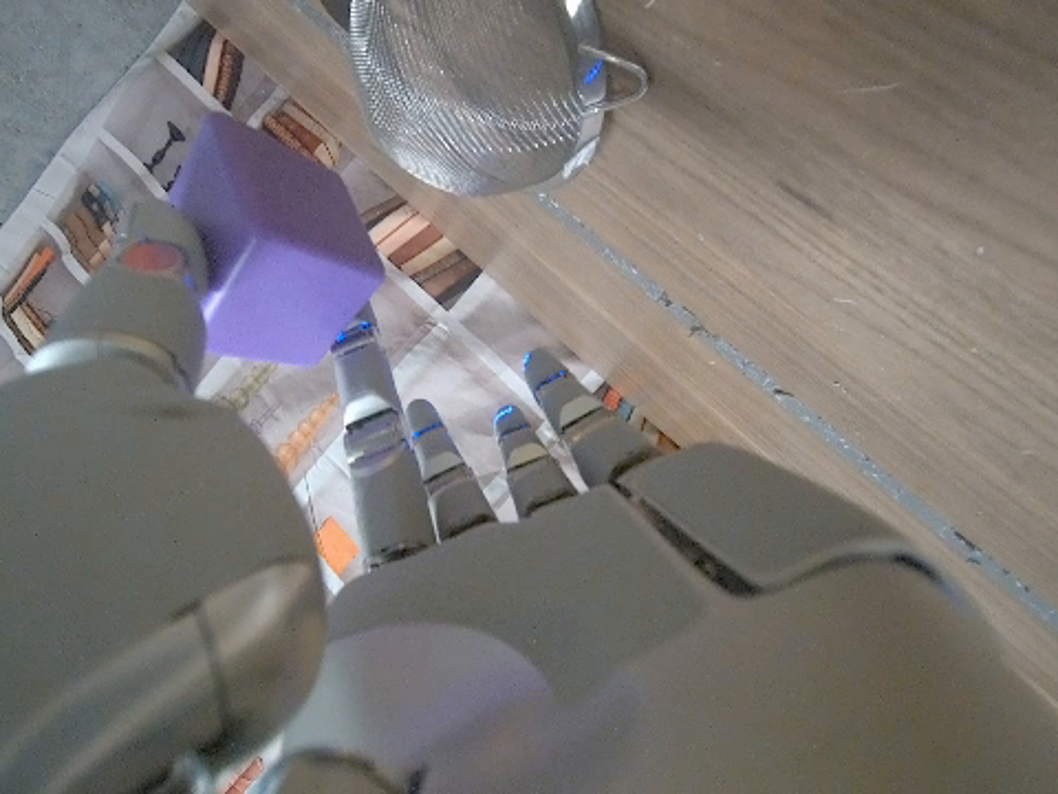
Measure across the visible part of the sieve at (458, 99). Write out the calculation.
True span ≈ 11.9 cm
Endpoints: (360, 99), (638, 99)
Apparent span = 638 - 360 = 278 px
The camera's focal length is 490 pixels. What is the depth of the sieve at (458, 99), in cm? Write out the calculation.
Distance = focal length × true span / apparent span = 490 × 11.9 / 278 = 21.0 cm
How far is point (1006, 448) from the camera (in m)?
0.193
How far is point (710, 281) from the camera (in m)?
0.259
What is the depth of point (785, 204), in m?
0.184
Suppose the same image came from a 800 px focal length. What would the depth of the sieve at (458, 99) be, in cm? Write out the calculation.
Distance = focal length × true span / apparent span = 800 × 11.9 / 278 = 34.2 cm
